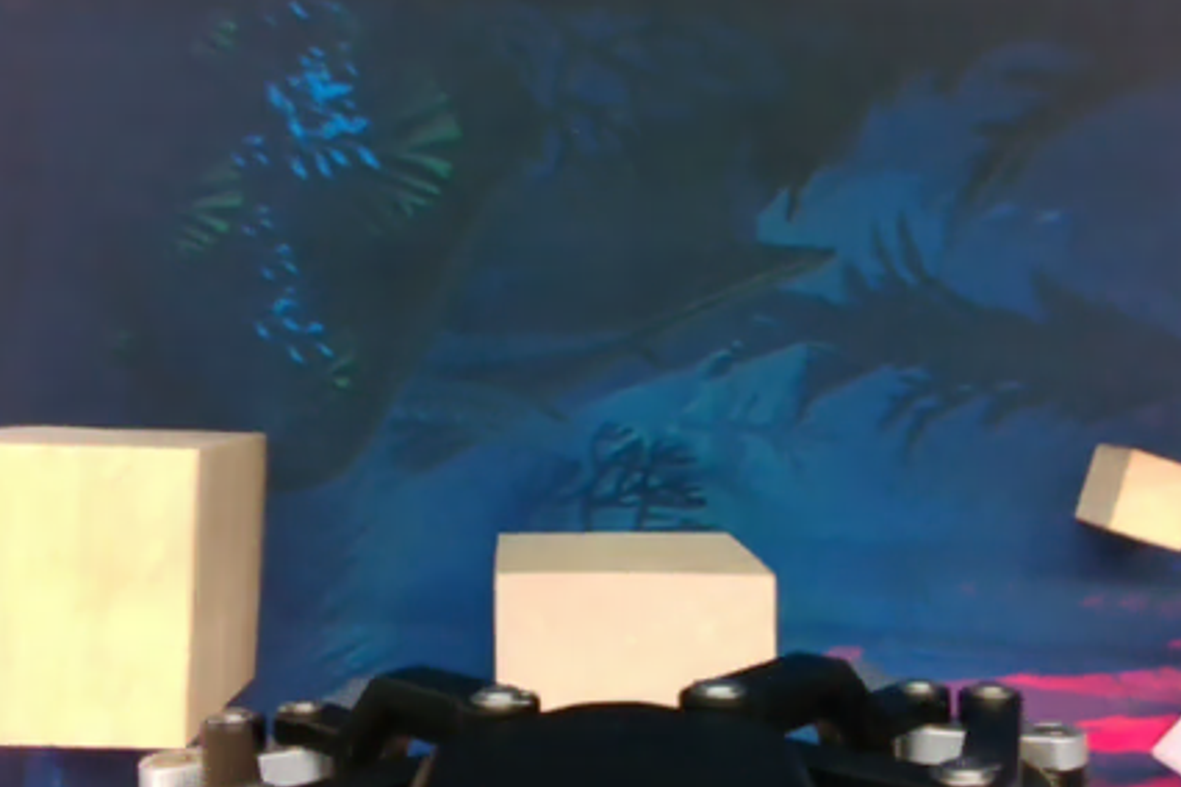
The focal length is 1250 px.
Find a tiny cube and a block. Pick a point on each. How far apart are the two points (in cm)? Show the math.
Tiny cube: at (1140, 491), depth ≈ 30.9 cm
Block: at (73, 530), depth ≈ 25.4 cm
Offset in the image plane ≈ 23.8 cm
Depth offset = 30.9 − 25.4 = 5.5 cm
Straight-line distance = √(offset in the image plane² + depth offset²) = √(23.8² + 5.5²) = 24.4 cm
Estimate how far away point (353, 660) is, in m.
0.315
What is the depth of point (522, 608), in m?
0.257
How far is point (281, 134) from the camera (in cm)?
31.7
